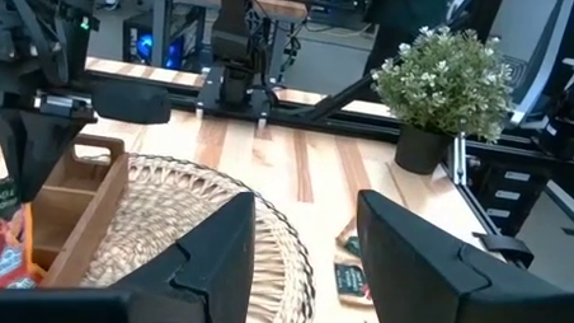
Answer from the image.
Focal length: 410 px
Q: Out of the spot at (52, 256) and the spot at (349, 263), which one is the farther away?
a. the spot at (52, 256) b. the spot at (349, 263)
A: b. the spot at (349, 263)
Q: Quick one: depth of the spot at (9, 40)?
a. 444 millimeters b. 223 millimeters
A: b. 223 millimeters
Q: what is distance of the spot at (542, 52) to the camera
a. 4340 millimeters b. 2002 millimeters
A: b. 2002 millimeters
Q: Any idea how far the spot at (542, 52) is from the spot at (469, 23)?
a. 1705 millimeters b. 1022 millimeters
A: a. 1705 millimeters
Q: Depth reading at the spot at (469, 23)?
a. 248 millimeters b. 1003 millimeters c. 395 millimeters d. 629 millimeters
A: d. 629 millimeters
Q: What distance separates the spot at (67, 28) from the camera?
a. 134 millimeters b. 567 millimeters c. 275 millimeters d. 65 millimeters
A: c. 275 millimeters
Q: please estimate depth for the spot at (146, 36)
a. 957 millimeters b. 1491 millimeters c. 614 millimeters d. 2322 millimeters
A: d. 2322 millimeters
